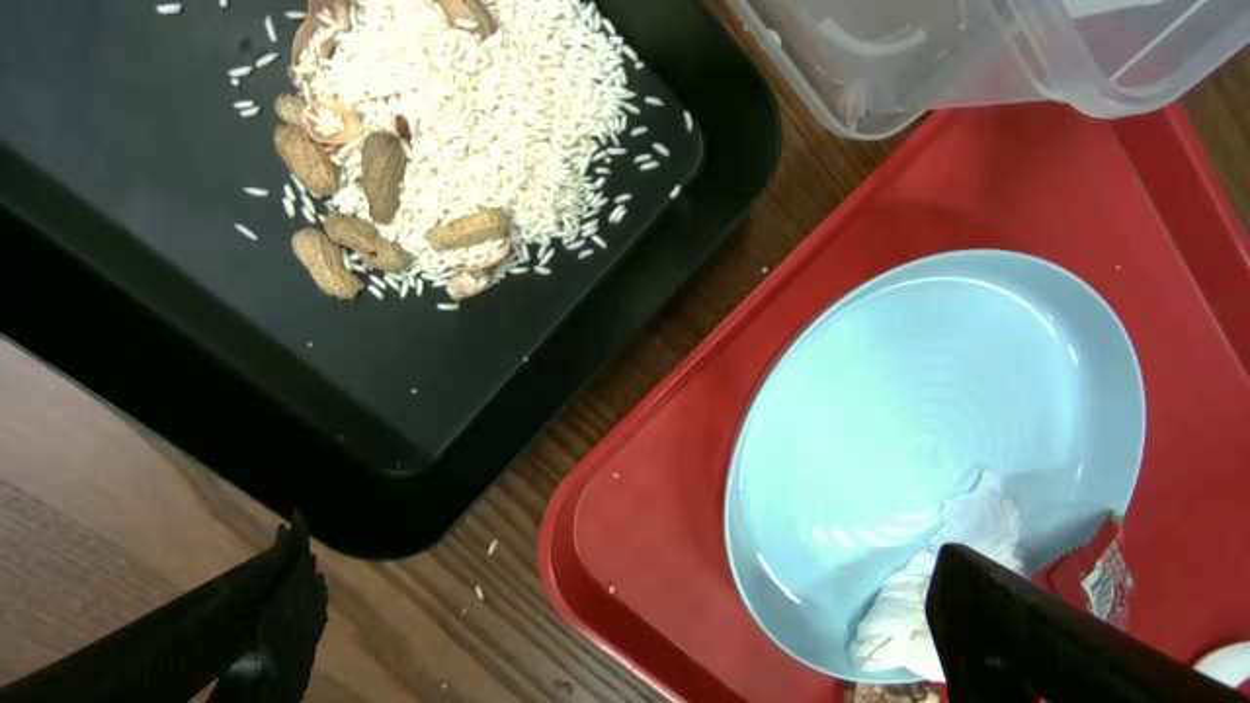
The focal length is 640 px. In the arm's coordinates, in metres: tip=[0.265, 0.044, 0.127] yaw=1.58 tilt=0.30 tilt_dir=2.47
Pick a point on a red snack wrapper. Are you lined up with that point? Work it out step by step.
Red snack wrapper: pixel (1086, 577)
Going straight down, the gripper lands at: (557, 387)
Error right in the image ≈ 0.216 m
Error up in the image ≈ -0.091 m
Image right, in the arm's axes = (cos(yaw), sin(yaw)) = (cos(1.58), sin(1.58)) = (-0.009, 1.000)
Image up, in the arm's axes = (-sin(yaw), cos(yaw)) = (-1.000, -0.009)
Move = error right × image right + error up × image up = 0.216 × (-0.009, 1.000) + (-0.091) × (-1.000, -0.009) = (0.089, 0.217) m
New position = tip + move = (0.265, 0.044) + (0.089, 0.217) = (0.354, 0.261) m
Length of the move = √(0.089² + 0.217²) = 0.235 m
Lined up (within 0.02 m)? 0.235 ≥ 0.02, so no
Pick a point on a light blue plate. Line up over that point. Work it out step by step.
Light blue plate: pixel (961, 373)
Going straight down, the gripper lands at: (557, 387)
Error right in the image ≈ 0.168 m
Error up in the image ≈ -0.010 m (measured in the arm's xy plane; from this camera angle, the point appears above the landing spot)
Image right, in the arm's axes = (cos(yaw), sin(yaw)) = (cos(1.58), sin(1.58)) = (-0.009, 1.000)
Image up, in the arm's axes = (-sin(yaw), cos(yaw)) = (-1.000, -0.009)
Move = error right × image right + error up × image up = 0.168 × (-0.009, 1.000) + (-0.010) × (-1.000, -0.009) = (0.008, 0.168) m
New position = tip + move = (0.265, 0.044) + (0.008, 0.168) = (0.273, 0.212) m
Length of the move = √(0.008² + 0.168²) = 0.168 m
Lined up before moving (within 0.02 m)? 0.168 ≥ 0.02, so no
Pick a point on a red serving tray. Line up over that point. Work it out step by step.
Red serving tray: pixel (1061, 186)
Going straight down, the gripper lands at: (557, 387)
Error right in the image ≈ 0.205 m
Error up in the image ≈ 0.066 m
Image right, in the arm's axes = (cos(yaw), sin(yaw)) = (cos(1.58), sin(1.58)) = (-0.009, 1.000)
Image up, in the arm's axes = (-sin(yaw), cos(yaw)) = (-1.000, -0.009)
Move = error right × image right + error up × image up = 0.205 × (-0.009, 1.000) + 0.066 × (-1.000, -0.009) = (-0.068, 0.204) m
New position = tip + move = (0.265, 0.044) + (-0.068, 0.204) = (0.197, 0.248) m
Length of the move = √((-0.068)² + 0.204²) = 0.215 m
Lined up before moving (within 0.02 m)? 0.215 ≥ 0.02, so no
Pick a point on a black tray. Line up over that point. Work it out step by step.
Black tray: pixel (170, 311)
Going straight down, the gripper lands at: (557, 387)
Error right in the image ≈ -0.120 m
Error up in the image ≈ 0.021 m
Image right, in the arm's axes = (cos(yaw), sin(yaw)) = (cos(1.58), sin(1.58)) = (-0.009, 1.000)
Image up, in the arm's axes = (-sin(yaw), cos(yaw)) = (-1.000, -0.009)
Move = error right × image right + error up × image up = -0.120 × (-0.009, 1.000) + 0.021 × (-1.000, -0.009) = (-0.020, -0.120) m
New position = tip + move = (0.265, 0.044) + (-0.020, -0.120) = (0.245, -0.076) m
Length of the move = √((-0.020)² + (-0.120)²) = 0.122 m
Lined up before moving (within 0.02 m)? 0.122 ≥ 0.02, so no
